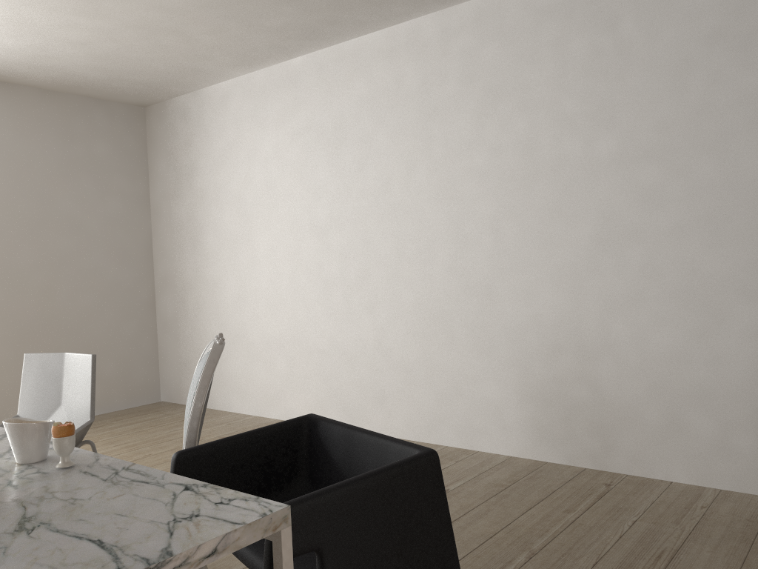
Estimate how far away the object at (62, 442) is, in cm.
151.7
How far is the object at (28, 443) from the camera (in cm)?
161.0
